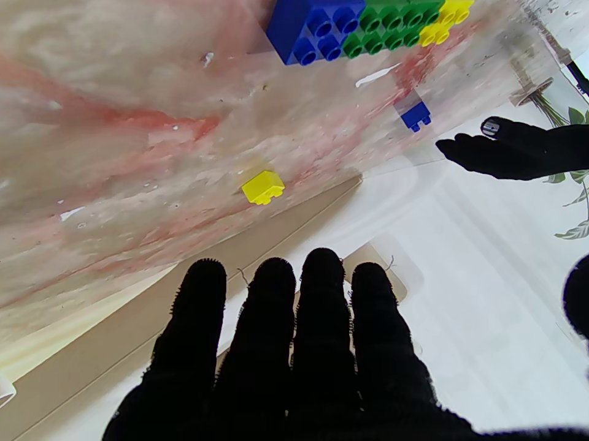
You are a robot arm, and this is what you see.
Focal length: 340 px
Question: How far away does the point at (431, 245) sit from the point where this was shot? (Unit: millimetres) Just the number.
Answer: 637

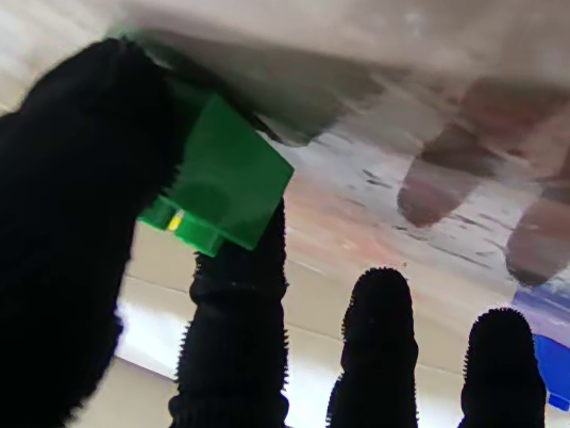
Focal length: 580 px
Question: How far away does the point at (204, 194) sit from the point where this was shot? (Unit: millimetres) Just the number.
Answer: 101

